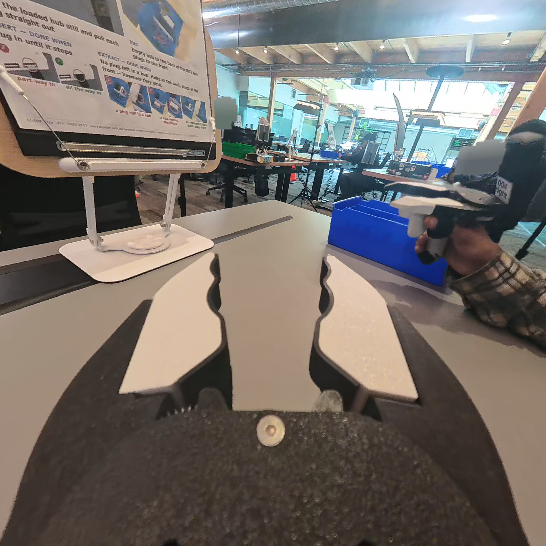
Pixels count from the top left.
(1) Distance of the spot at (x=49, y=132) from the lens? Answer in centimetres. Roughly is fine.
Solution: 25 cm
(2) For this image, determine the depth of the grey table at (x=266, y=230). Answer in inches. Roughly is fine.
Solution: 24 in
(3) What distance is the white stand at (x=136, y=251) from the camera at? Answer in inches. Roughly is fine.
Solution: 16 in
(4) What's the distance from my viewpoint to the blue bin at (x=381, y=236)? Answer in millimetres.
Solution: 508 mm
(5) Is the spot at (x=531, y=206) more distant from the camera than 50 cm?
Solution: yes
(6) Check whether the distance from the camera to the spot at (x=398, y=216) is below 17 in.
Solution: no
